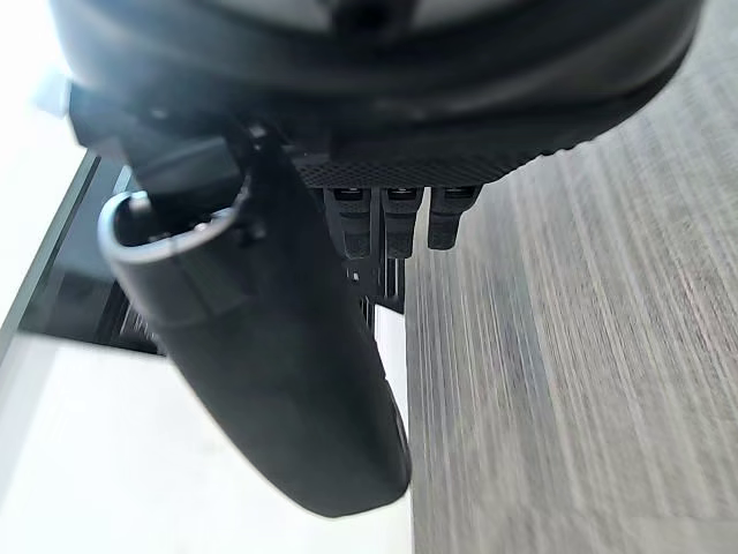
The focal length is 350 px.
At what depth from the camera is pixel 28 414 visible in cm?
39.1

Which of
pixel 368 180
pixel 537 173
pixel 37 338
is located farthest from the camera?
pixel 537 173

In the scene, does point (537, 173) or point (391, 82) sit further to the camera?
point (537, 173)

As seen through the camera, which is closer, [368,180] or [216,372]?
[216,372]

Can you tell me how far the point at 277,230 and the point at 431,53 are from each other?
31 millimetres

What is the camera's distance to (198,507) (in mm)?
474

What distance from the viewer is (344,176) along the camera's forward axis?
0.261ft

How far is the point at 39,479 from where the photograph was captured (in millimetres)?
377

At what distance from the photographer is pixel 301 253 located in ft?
0.170

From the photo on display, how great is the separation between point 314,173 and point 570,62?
2.01 inches

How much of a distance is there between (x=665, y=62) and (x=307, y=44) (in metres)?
0.054

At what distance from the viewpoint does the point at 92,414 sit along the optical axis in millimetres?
433

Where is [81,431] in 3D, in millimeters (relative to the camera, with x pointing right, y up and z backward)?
(-355, -182, -420)

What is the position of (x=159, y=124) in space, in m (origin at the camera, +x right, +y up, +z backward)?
(-0.031, 0.023, -0.051)

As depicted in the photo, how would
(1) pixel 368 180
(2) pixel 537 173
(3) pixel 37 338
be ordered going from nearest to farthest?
1. (1) pixel 368 180
2. (3) pixel 37 338
3. (2) pixel 537 173

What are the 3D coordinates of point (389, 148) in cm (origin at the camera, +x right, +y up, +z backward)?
(0.3, 2.5, -6.6)

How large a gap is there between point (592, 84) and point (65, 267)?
2.014 ft

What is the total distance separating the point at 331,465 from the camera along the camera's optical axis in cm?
6.5

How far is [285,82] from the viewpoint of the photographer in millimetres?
49

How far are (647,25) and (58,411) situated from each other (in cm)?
58.2

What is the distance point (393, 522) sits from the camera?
67.2 centimetres

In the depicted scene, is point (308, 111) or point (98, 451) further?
point (98, 451)

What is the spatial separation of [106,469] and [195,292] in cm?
53.4
